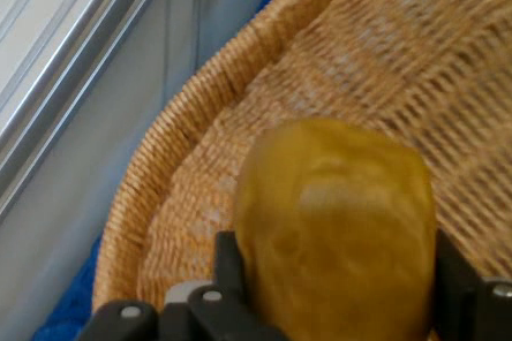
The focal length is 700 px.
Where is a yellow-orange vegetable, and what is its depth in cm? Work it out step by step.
Pixel: (334, 221)
Opposite edges: (240, 247), (435, 247)
Apparent size = 435 − 240 = 195 px
Real size ≈ 4.4 cm
Distance = focal length × real size ÷ apparent size = 700 × 4.4 ÷ 195 = 15.8 cm
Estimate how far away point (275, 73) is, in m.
0.296
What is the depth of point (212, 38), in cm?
70.3
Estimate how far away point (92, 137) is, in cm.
60.7
